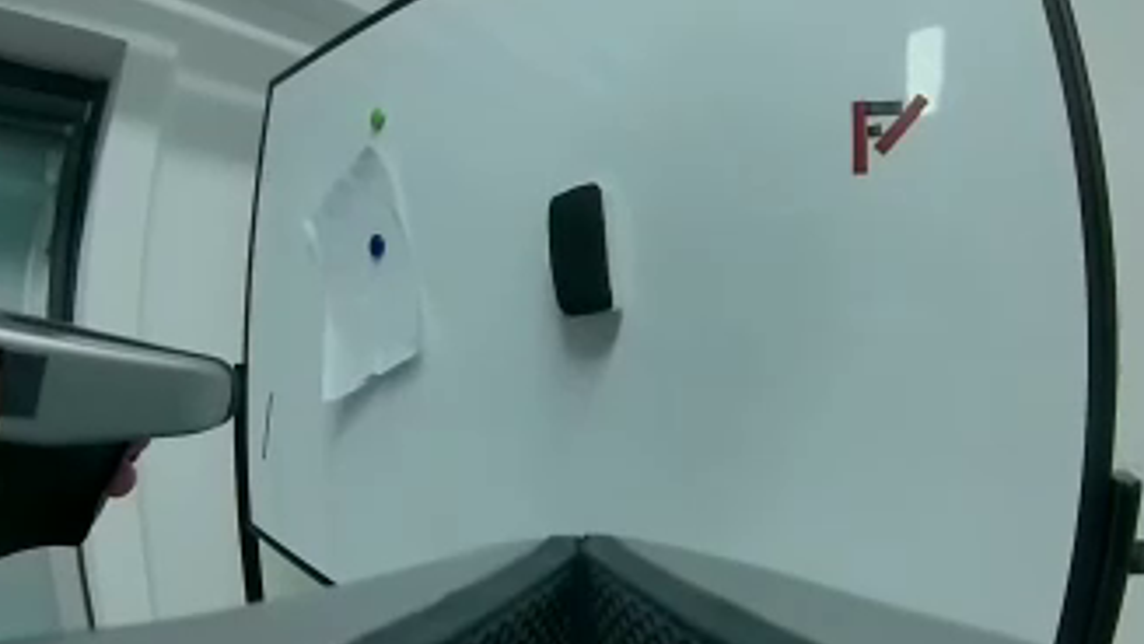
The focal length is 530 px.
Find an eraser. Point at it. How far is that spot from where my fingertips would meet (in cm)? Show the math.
Where the fingertips would meet: at (546, 517), depth ≈ 10.7 cm
Eraser: at (582, 250), depth ≈ 45.6 cm
Forward = object depth − fingertip depth = 45.6 − 10.7 = 34.9 cm
Right of the fingertips ≈ 1.0 cm
Down from the fingertips ≈ -6.9 cm
Distance = √(forward² + right² + down²) = √(34.9² + 1.0² + (-6.9)²) = 35.6 cm
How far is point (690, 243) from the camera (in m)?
0.437
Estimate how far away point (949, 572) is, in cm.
29.7
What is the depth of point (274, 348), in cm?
84.4
